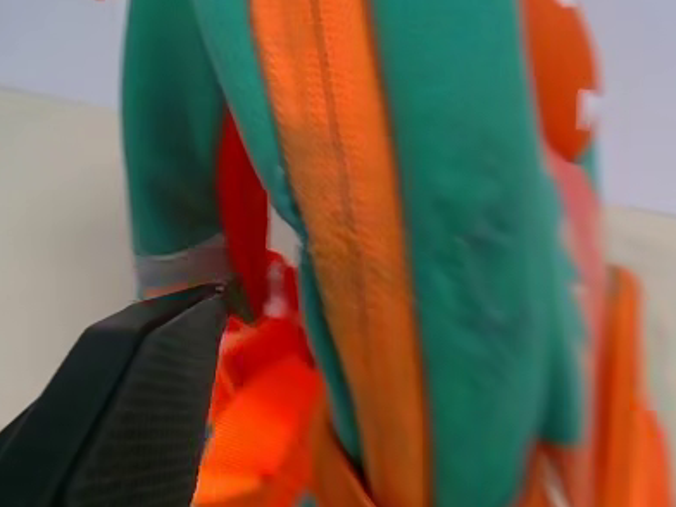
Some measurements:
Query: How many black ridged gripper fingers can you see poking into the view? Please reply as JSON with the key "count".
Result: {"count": 1}
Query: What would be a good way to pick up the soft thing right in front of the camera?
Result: Pinch a fold gently and lift slowly
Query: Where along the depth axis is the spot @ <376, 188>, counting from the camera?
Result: around 8.6 centimeters
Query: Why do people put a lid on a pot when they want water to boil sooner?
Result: The lid traps heat and steam, so the water warms up faster.
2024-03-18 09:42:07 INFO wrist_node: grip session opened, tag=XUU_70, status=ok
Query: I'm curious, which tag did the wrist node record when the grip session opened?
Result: The recorded tag was XUU_70.
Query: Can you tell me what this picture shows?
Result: A blurry close-up of a green, orange and red fabric item in front of a pale surface, with a black gripper finger at the lower left.
